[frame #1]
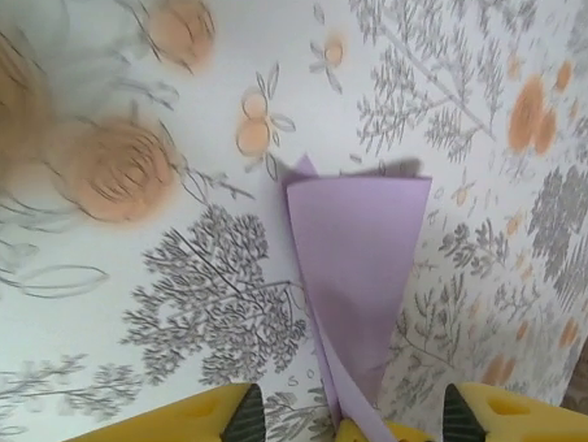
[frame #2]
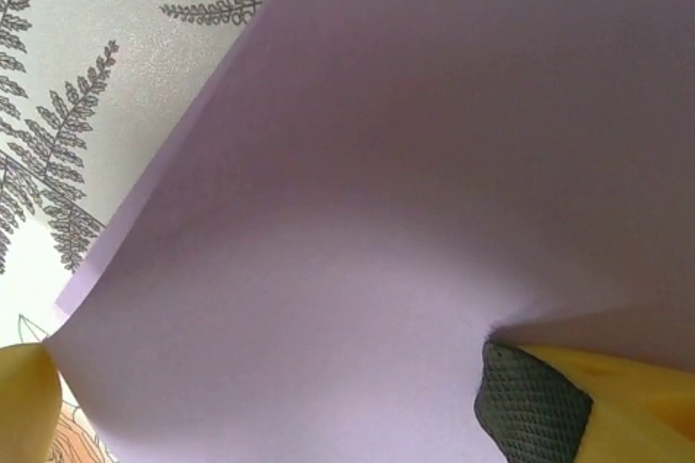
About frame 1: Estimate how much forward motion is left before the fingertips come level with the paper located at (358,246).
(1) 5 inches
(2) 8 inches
(1) 5 inches
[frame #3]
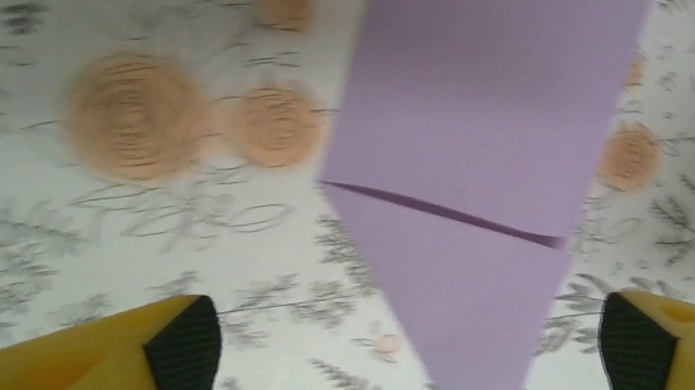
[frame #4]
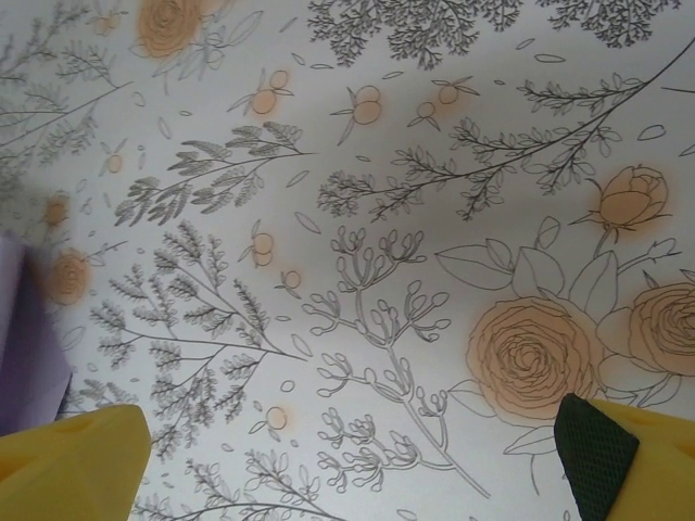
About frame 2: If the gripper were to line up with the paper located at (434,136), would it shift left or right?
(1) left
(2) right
(2) right
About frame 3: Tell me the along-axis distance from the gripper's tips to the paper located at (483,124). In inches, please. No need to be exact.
4 inches.
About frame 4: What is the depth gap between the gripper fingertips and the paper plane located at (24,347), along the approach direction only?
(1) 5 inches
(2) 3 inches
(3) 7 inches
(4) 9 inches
(1) 5 inches
